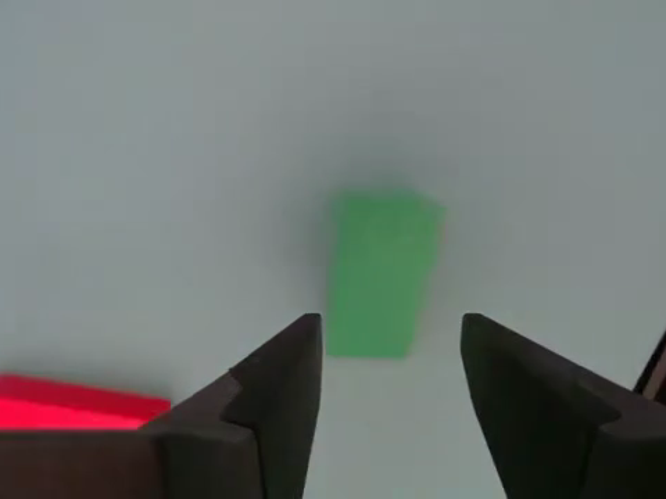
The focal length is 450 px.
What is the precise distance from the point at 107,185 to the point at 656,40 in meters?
0.185

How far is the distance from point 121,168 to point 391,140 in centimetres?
8.7

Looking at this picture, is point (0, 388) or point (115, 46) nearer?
point (115, 46)

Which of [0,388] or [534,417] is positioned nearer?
[534,417]

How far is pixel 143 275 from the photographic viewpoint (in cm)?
15.4

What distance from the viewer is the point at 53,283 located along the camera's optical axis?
15.2 cm

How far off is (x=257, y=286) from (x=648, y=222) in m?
0.144

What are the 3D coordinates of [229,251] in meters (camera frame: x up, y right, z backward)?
(-0.001, -0.035, -0.153)

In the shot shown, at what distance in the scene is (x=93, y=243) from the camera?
0.492 feet

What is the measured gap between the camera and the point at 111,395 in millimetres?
163

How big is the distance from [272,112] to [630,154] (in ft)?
0.407

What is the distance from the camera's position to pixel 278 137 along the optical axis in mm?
145

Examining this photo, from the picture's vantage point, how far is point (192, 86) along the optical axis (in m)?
0.140

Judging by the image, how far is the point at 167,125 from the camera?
0.142 m

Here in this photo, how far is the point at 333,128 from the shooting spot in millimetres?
145

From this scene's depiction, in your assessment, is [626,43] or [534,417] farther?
[626,43]

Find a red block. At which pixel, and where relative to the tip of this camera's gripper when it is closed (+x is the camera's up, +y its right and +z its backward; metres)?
(63, 406), offset (-0.033, -0.106, -0.046)

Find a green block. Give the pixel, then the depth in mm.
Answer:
[380,272], 154 mm

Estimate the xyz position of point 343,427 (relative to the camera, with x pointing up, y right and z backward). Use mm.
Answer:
(-69, 4, -174)
